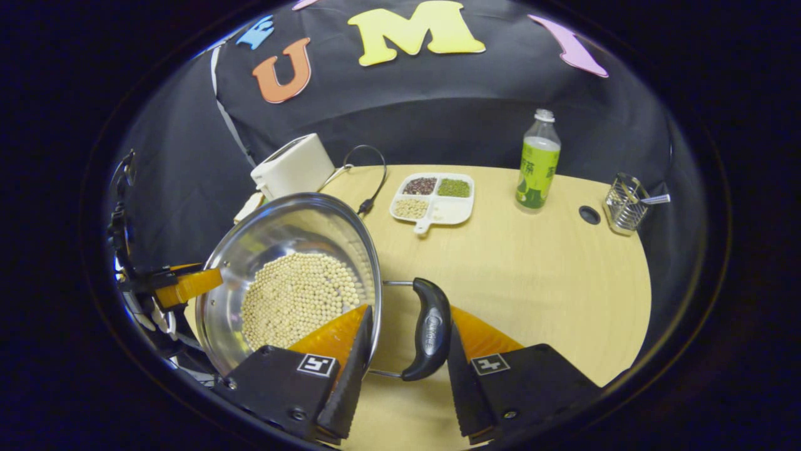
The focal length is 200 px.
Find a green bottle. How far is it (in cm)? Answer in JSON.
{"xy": [540, 139], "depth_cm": 21.8}
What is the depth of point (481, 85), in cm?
36.4
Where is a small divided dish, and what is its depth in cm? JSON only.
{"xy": [448, 210], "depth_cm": 36.2}
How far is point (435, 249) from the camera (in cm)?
32.7
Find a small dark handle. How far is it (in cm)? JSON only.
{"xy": [432, 332], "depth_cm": 9.9}
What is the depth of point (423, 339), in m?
0.10
